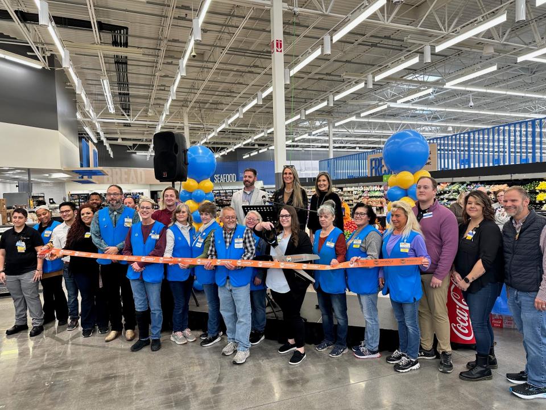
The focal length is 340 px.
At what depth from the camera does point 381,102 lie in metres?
15.3

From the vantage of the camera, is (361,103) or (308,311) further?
(361,103)

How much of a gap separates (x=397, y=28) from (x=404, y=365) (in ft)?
31.2

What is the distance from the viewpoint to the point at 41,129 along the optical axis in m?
11.7

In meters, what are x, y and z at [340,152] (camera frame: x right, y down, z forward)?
(6.33, -4.90, 32.12)

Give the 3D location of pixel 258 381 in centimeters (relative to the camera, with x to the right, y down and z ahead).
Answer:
(-12, 147, 288)

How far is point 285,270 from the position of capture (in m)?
3.20

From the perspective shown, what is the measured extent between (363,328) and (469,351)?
3.29 ft

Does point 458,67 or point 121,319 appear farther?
point 458,67

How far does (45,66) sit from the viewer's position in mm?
11016

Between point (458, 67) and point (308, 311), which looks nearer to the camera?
point (308, 311)

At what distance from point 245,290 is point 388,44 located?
10951 mm

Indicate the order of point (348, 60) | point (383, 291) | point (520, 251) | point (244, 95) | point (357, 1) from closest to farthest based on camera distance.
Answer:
point (520, 251) < point (383, 291) < point (357, 1) < point (348, 60) < point (244, 95)

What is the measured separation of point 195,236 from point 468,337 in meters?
2.89

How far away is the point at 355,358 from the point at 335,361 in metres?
0.20

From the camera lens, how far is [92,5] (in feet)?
25.8

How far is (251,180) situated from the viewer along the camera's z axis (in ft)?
13.2

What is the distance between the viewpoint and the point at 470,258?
270cm

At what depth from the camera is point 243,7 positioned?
8898 mm

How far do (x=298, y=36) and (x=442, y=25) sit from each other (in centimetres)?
397

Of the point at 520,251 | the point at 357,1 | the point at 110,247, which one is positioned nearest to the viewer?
the point at 520,251

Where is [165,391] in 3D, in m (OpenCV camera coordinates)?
(-0.87, 1.51, 2.79)

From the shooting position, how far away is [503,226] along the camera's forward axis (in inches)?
103
